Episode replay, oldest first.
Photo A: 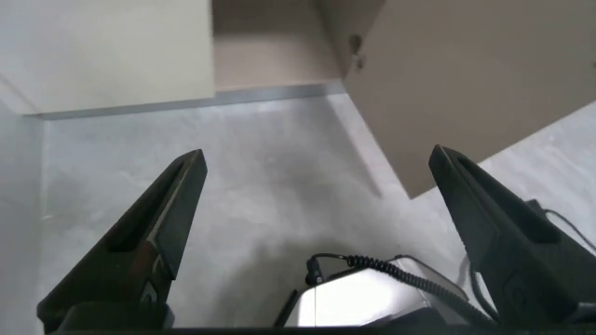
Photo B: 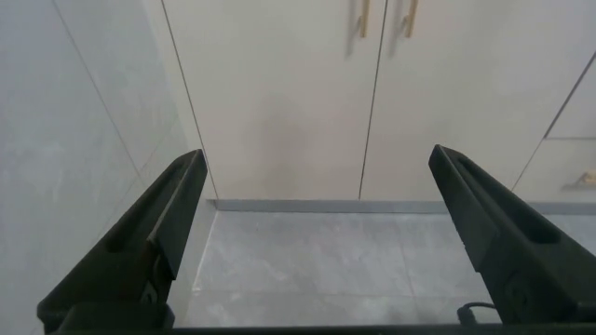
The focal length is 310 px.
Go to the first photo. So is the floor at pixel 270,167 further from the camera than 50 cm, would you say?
yes
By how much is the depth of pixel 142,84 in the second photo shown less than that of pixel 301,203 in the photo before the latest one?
31.0 cm
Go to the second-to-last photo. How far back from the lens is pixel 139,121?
approx. 78.6 cm
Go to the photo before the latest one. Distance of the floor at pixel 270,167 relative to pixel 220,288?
approx. 33.0 cm
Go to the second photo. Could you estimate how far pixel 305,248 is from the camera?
approx. 80.9 cm
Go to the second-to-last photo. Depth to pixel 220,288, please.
approx. 72.0 cm
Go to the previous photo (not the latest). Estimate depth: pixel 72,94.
approx. 60.3 cm
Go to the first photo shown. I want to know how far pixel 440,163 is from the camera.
approx. 13.3 cm
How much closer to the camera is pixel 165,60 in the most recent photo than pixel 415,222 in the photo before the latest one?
33.4 cm
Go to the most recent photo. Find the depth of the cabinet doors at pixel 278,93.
approx. 59.6 cm
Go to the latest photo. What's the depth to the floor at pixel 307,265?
approx. 77.6 cm
